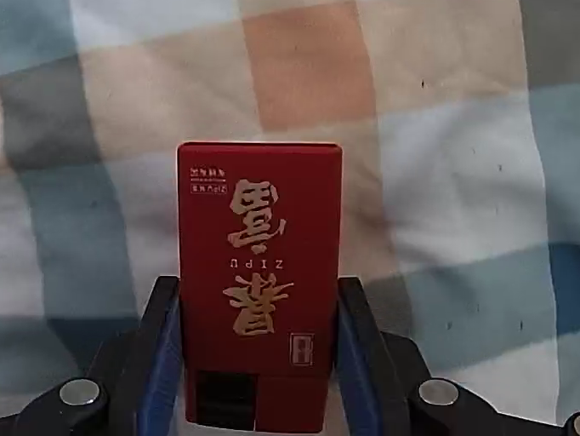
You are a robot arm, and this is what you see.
Hey, how wide's the red box? (Unit: cm) Digits only. Answer: 3.3
